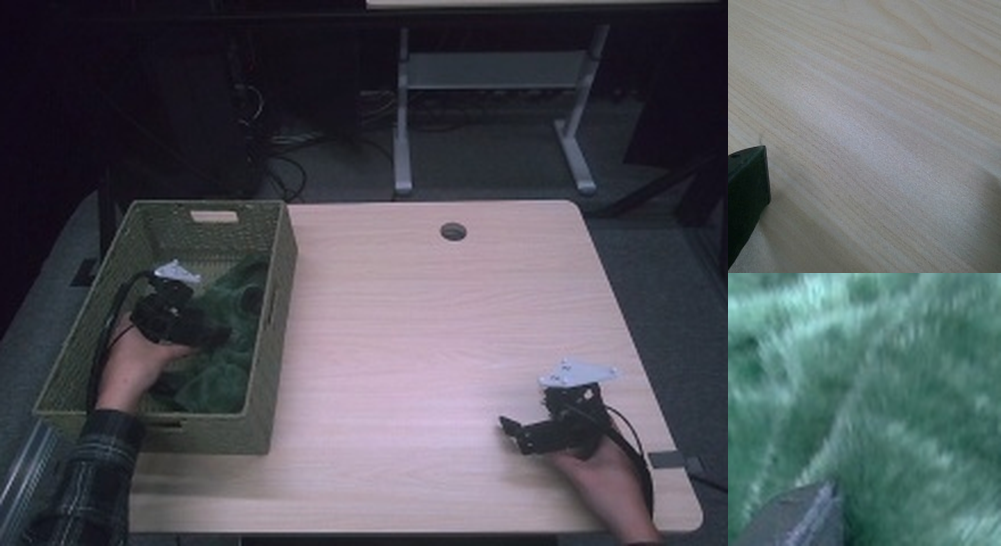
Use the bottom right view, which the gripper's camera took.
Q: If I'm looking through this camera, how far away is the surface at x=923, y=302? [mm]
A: About 108 mm.
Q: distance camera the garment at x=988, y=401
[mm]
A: About 104 mm.
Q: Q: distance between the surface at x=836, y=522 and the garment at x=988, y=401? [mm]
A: About 33 mm.
